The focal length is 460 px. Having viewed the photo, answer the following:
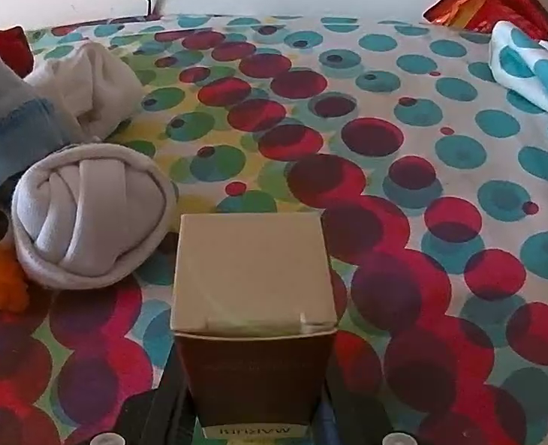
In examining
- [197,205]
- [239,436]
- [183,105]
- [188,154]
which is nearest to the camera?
[239,436]

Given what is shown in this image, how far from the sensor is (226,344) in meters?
0.074

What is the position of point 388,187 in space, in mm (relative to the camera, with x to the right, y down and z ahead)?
(46, -14, 181)

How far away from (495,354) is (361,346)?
43mm

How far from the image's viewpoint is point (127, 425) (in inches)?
3.18

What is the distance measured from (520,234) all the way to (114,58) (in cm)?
20.0

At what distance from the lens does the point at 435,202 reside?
174 mm

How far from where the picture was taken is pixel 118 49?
29.2 cm

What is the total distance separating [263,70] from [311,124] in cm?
6.0

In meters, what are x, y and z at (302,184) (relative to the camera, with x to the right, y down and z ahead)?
(0.011, -0.015, 0.185)

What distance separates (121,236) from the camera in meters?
0.145

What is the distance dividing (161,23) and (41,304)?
238 millimetres

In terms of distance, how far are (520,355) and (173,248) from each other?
12.6 cm

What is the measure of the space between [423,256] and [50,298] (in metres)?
0.136

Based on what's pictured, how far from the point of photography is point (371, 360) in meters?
0.132

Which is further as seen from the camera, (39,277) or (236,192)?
(236,192)

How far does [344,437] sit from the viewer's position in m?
0.078

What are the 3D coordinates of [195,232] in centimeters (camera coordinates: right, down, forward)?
(-1.4, 0.2, 8.2)

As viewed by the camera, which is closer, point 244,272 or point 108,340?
point 244,272

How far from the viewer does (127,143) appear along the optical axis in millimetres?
215

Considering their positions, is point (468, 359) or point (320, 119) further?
point (320, 119)

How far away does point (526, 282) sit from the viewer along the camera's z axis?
0.473ft

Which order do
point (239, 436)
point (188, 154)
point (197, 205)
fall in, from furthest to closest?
point (188, 154) > point (197, 205) > point (239, 436)
